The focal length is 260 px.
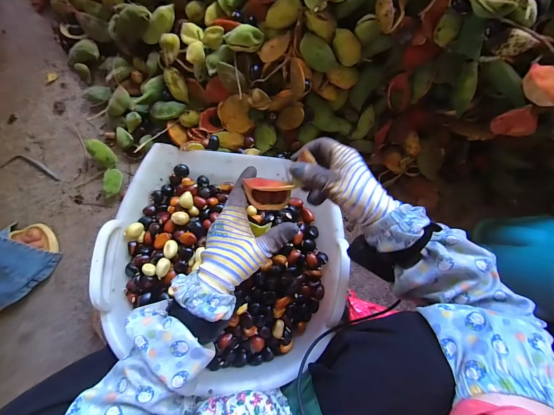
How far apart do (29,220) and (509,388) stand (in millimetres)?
836

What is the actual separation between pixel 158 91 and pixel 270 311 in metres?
0.50

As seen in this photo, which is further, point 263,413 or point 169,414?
point 263,413

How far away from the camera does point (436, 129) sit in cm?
55.8

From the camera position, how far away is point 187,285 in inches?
11.41

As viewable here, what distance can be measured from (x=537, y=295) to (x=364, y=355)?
484mm

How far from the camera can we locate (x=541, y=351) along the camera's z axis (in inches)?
8.98

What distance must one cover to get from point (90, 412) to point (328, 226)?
1.344 ft

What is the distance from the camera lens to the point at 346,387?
0.930ft

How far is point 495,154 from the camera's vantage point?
577 millimetres

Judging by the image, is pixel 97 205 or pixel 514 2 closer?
pixel 514 2

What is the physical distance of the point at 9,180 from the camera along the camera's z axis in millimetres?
584

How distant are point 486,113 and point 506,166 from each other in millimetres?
159

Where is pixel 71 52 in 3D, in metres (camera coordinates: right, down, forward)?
(-0.467, -0.354, 0.588)

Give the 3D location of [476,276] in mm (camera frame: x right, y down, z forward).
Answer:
(212, 73, 274)

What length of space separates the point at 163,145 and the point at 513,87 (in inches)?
24.73

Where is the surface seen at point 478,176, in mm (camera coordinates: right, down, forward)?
(473, -73, 606)

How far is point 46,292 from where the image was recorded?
0.58 meters

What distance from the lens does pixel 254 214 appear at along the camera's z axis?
1.691 ft

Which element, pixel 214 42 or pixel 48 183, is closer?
pixel 214 42

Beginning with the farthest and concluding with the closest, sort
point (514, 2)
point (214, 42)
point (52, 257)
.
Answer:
1. point (52, 257)
2. point (214, 42)
3. point (514, 2)

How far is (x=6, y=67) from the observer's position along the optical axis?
61.8 cm

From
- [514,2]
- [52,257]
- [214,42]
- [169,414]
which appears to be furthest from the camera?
[52,257]
